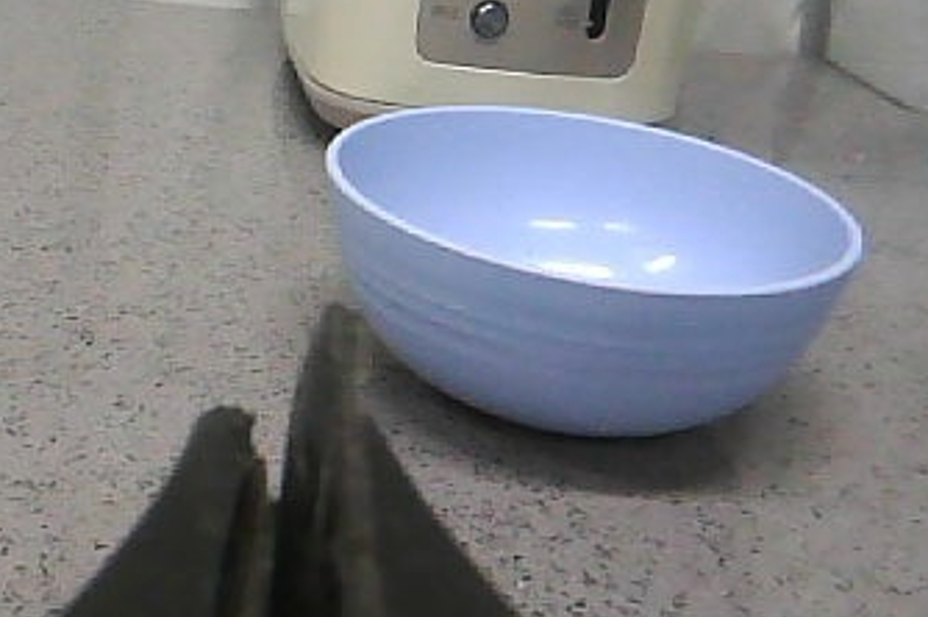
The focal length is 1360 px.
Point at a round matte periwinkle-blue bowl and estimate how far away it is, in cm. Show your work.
Pixel: (670, 309)
Opposite edges: (339, 226), (821, 323)
Apparent size = √((821 − 339)² + (323 − 226)²) = 492 px
Real size ≈ 11.3 cm
Distance = focal length × real size ÷ apparent size = 1360 × 11.3 ÷ 492 = 31.2 cm
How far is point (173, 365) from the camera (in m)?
0.356
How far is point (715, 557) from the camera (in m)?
0.299
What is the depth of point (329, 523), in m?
0.099
